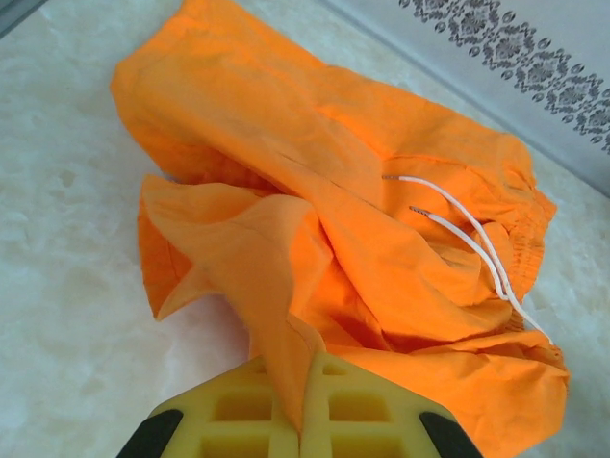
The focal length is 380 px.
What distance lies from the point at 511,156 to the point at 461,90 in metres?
0.182

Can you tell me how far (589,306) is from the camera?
48.8 centimetres

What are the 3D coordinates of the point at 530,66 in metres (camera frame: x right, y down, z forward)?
(0.308, -0.221, 0.519)

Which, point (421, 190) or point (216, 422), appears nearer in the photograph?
point (216, 422)

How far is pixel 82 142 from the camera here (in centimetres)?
30.4

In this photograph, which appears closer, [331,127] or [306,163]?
[306,163]

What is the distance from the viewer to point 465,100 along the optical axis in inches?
21.34

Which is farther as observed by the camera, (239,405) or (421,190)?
(421,190)

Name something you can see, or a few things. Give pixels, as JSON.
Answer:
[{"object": "bright orange cloth shorts", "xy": [381, 240]}]

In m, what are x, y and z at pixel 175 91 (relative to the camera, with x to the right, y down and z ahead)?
(-0.110, -0.117, 0.321)

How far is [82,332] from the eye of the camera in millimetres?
255

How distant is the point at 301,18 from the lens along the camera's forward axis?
0.470 metres

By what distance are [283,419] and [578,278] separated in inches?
22.51

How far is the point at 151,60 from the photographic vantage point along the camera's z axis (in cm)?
34.2

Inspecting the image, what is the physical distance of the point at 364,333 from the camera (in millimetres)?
294

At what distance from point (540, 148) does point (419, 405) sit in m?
0.666

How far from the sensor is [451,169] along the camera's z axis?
40.1 centimetres

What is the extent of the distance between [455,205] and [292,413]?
36.5 cm
